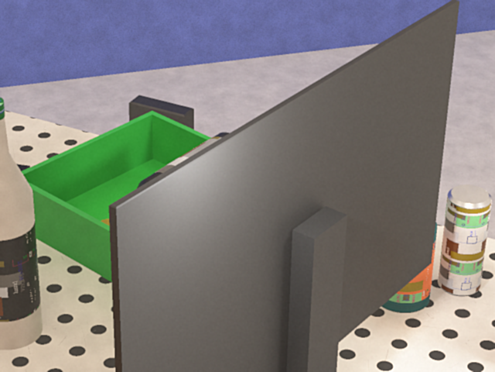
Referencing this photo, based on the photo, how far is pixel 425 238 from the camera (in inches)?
59.03

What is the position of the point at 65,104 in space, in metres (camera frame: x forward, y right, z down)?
(4.074, -0.562, -0.252)

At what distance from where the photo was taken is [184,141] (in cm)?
184.9

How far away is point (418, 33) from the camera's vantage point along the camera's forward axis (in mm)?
1318

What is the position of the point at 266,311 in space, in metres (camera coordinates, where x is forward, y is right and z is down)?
(1.250, 0.018, 0.119)

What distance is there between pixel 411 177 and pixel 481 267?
26.0 centimetres

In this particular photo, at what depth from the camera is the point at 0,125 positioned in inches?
55.46

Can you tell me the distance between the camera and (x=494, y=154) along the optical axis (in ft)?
12.631

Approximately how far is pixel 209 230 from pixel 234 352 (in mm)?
158

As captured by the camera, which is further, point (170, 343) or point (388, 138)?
point (388, 138)

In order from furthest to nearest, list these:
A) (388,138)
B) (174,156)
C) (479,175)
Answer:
(479,175), (174,156), (388,138)

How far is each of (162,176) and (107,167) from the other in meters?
0.807

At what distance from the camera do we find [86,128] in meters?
3.942

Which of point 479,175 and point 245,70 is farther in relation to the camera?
point 245,70

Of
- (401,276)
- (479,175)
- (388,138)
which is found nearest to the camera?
(388,138)

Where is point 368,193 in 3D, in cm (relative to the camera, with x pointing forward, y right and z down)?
(134.4, 12.3, 0.7)

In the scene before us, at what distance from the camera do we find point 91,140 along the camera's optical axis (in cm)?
180.6

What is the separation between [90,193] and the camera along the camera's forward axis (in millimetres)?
1825

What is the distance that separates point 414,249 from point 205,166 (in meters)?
0.467

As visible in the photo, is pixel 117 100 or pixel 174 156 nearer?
pixel 174 156

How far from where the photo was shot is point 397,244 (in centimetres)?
144.2

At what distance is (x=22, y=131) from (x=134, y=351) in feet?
3.124

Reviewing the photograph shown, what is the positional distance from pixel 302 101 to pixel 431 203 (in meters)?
0.353
